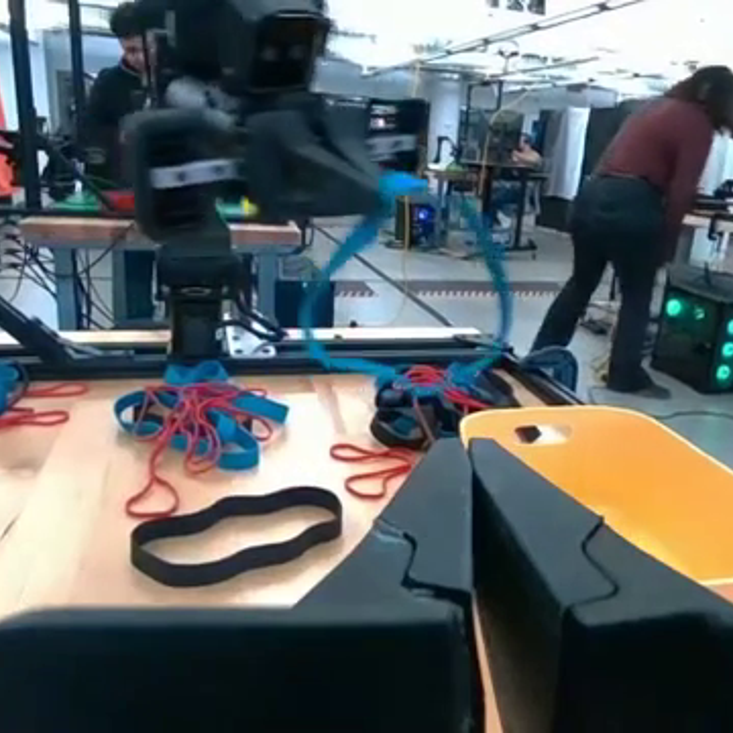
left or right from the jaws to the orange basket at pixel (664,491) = right
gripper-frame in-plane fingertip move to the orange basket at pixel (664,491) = right: 17 centimetres and down: 18 centimetres
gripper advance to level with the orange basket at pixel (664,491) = 29 centimetres
